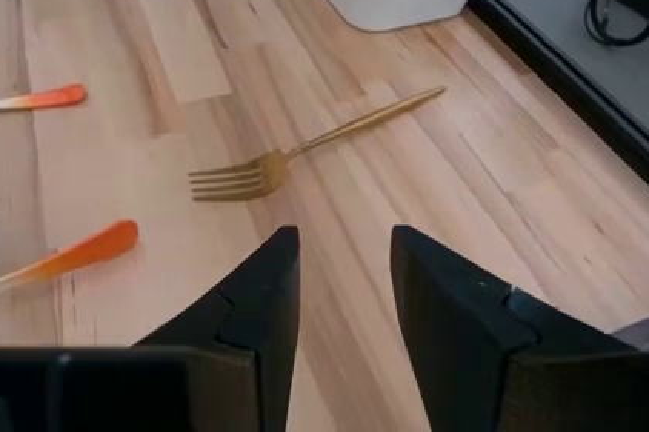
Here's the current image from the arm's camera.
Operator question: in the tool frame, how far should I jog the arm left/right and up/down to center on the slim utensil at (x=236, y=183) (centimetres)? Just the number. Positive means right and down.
-5.4, 6.7

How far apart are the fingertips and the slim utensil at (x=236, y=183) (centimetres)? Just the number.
20.4

